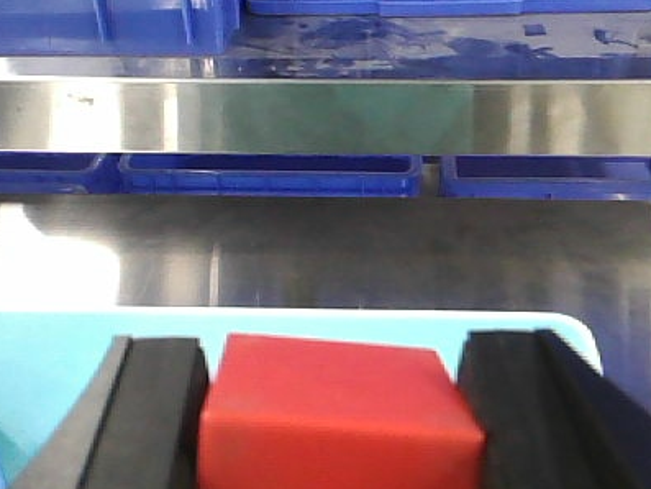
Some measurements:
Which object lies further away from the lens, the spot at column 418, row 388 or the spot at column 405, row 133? The spot at column 405, row 133
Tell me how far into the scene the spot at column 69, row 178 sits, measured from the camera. 110.5 cm
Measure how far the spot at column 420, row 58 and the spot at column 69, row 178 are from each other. 67.1 cm
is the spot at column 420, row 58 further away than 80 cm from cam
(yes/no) No
